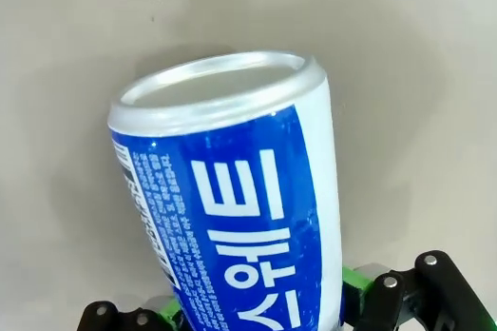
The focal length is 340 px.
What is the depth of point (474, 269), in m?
0.189
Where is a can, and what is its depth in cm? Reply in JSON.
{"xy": [222, 139], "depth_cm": 6.5}
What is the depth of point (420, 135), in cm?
12.5
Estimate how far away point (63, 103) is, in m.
0.092
